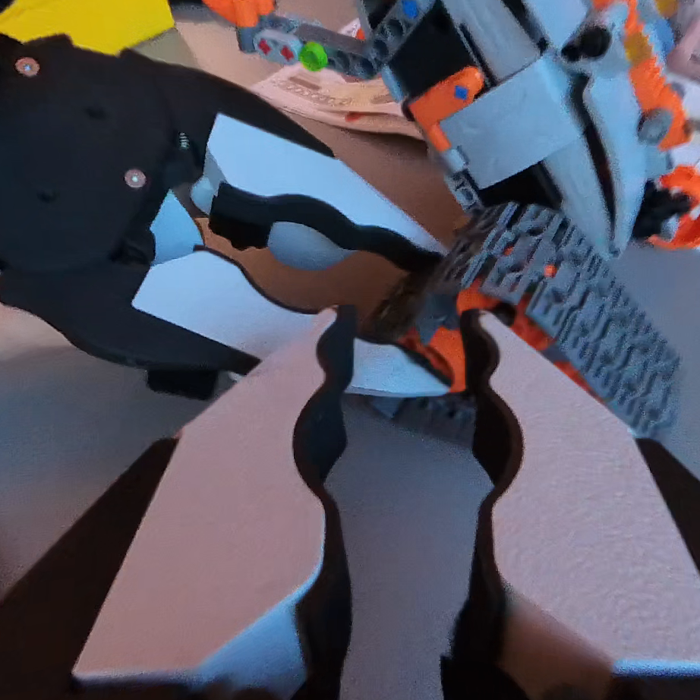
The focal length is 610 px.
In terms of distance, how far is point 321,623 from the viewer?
7.3 cm

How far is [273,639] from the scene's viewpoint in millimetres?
68

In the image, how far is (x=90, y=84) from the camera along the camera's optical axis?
0.628 feet

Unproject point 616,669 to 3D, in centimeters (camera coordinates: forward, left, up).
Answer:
(5.9, -2.8, -3.3)

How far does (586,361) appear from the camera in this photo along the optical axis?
0.17 metres

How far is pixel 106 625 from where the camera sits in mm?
70

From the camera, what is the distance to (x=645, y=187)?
19.0 cm

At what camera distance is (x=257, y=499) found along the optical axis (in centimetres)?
8.5

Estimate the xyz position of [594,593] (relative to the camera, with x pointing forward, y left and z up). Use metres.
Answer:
(0.067, -0.029, -0.028)

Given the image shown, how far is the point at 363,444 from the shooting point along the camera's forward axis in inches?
9.23

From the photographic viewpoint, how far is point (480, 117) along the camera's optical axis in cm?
16.9

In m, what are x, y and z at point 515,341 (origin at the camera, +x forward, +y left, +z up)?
(0.116, -0.033, 0.001)
